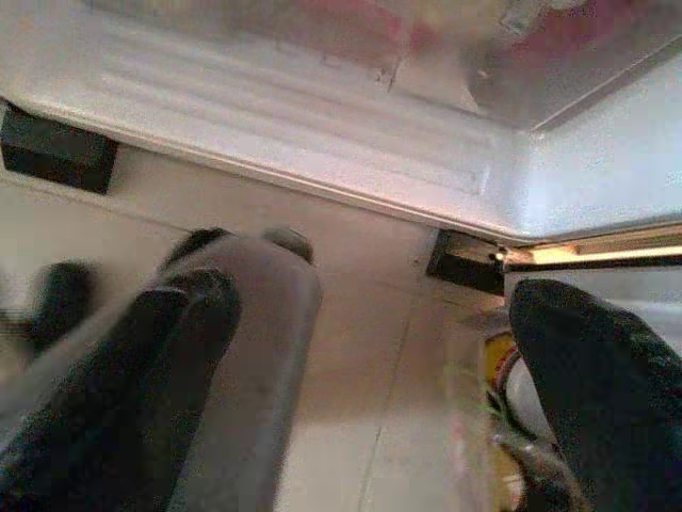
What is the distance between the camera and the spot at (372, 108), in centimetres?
47.6 centimetres
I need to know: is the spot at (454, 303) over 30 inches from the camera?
Nope
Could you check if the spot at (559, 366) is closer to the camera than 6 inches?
Yep
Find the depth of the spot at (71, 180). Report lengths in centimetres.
53.8 centimetres
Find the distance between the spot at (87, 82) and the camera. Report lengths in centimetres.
45.6 centimetres
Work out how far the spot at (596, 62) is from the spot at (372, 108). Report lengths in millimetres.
213 millimetres
